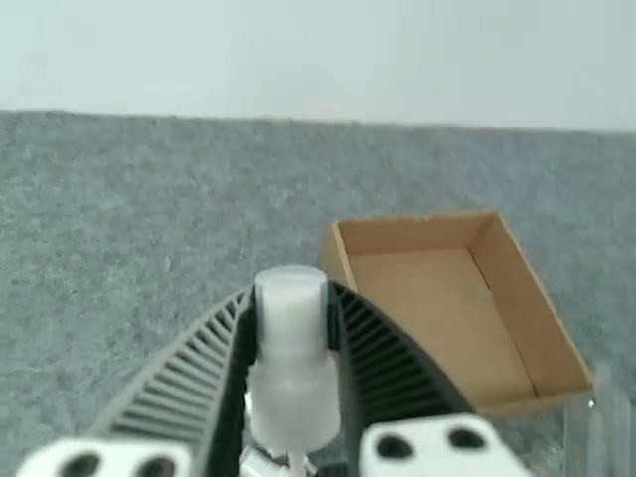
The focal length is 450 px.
Depth estimate for the spot at 43,210, please. Measure in mm. No need to be exact.
425
Give me the depth of the spot at 65,29. Measure in mm. No need to be exact.
449
the depth at the spot at 312,38? Measure in mm. No need to be exact.
494
Estimate the extra distance from the camera to the spot at 489,114 compared with the spot at 348,332. Measure in mm. No need to be exact.
499
In this photo, does the spot at 474,162 lie less than 410 mm from the point the shot was taken from? Return a boolean.
False
Work out how far the spot at 618,45 is from the camera's viewpoint. Measure in mm. No need to be exact.
532
How much is the distance from the spot at 43,210 to the spot at 618,45? Measure in mm. No need to be exact.
655
